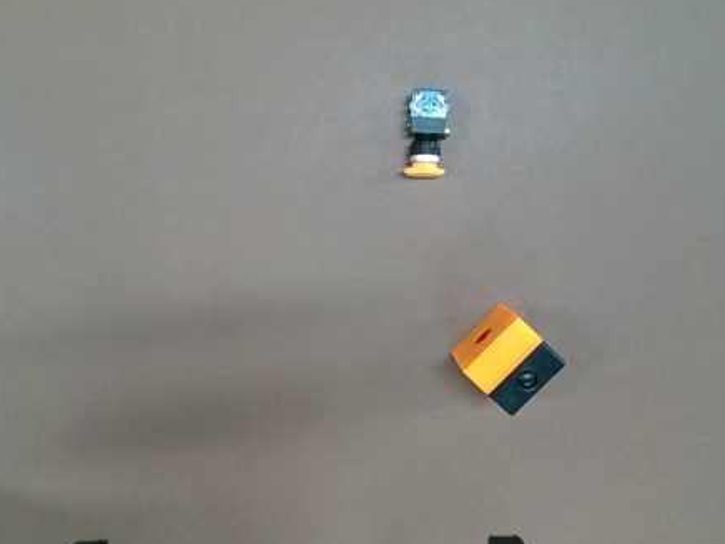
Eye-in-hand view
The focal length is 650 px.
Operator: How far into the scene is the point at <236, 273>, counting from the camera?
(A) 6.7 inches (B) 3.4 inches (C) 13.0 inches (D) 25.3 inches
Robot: (D)
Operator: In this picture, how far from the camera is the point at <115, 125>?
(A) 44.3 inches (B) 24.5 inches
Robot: (B)
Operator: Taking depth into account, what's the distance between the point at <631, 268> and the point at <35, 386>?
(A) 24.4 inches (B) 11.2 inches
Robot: (A)
